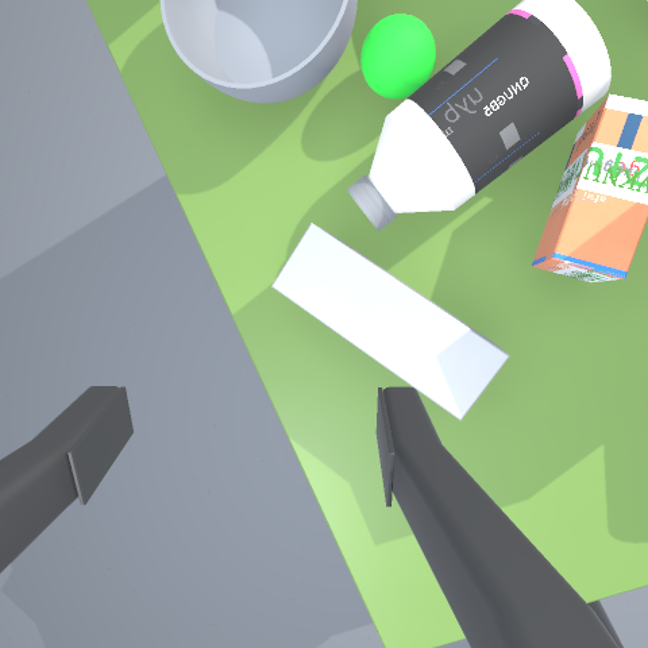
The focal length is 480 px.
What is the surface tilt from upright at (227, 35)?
90°

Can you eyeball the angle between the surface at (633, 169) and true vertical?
90°

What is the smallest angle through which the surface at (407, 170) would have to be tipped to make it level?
37°

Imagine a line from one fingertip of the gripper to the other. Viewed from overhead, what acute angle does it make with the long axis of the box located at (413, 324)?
34°

